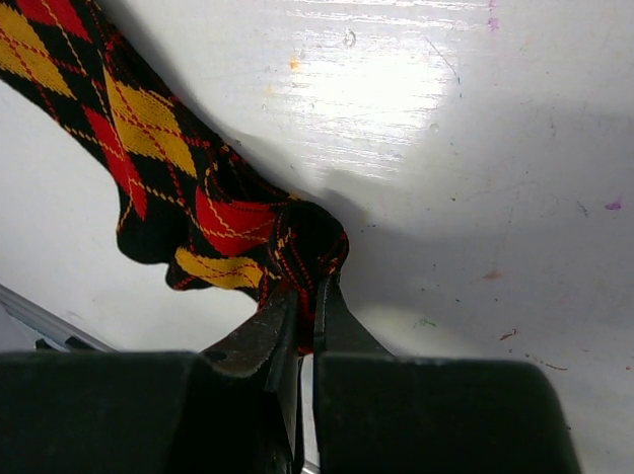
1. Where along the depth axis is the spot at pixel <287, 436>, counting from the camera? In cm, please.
8.3 cm
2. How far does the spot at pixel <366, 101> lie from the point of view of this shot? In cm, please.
11.7 cm
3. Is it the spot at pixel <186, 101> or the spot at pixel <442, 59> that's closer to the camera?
The spot at pixel <442, 59>
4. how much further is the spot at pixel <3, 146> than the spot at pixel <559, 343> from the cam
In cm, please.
13.9 cm
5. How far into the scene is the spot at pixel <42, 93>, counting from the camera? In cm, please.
18.7 cm
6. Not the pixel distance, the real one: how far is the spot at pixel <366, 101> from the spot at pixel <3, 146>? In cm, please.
27.5 cm
